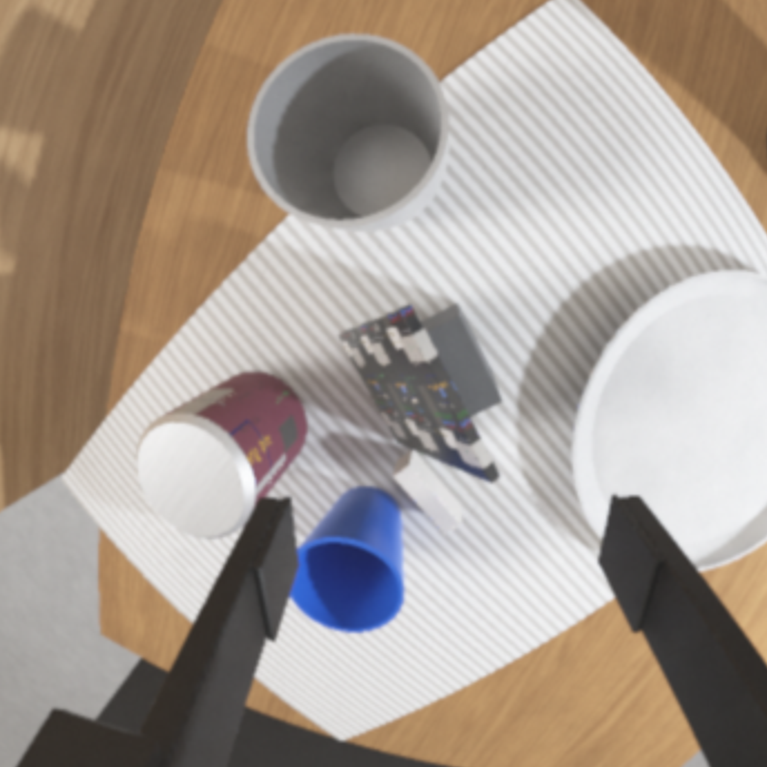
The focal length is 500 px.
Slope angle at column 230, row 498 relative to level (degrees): 0
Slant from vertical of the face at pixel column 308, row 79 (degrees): 1
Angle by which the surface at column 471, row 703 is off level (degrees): 0
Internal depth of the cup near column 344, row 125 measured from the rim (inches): 4
